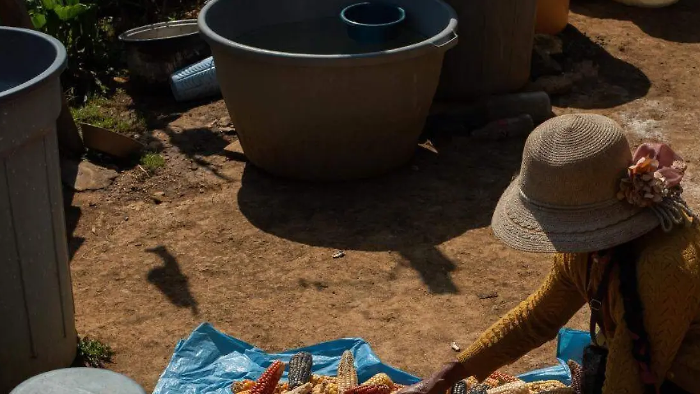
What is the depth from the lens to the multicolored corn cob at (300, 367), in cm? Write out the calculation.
Edges: (300, 351), (299, 386)
True size across the line of sight: about 16.1 cm
Apparent size = sqrt((300 - 299)^2 + (386 - 351)^2) = 35 px
Focal length: about 1230 px
Distance from the camera = focal length * true size / apparent size = 1230 * 16.1 / 35 = 565.8 cm
